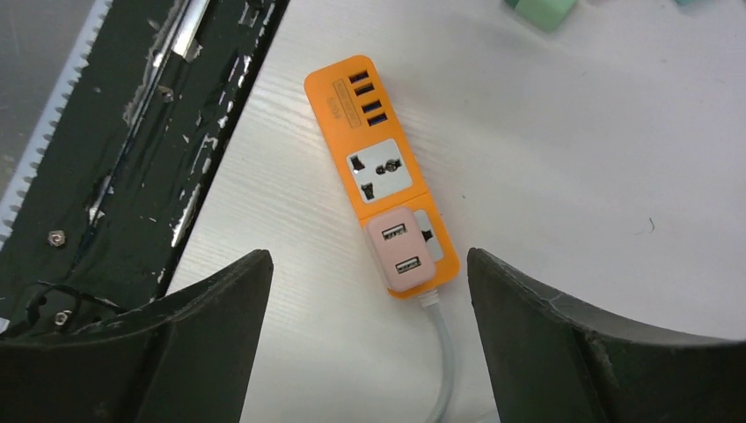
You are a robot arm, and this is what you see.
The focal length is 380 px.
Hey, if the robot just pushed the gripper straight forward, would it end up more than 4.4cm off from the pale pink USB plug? no
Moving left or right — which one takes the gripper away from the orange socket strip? right
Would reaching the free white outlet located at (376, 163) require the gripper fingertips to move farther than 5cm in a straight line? yes
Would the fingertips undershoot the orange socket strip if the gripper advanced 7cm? yes
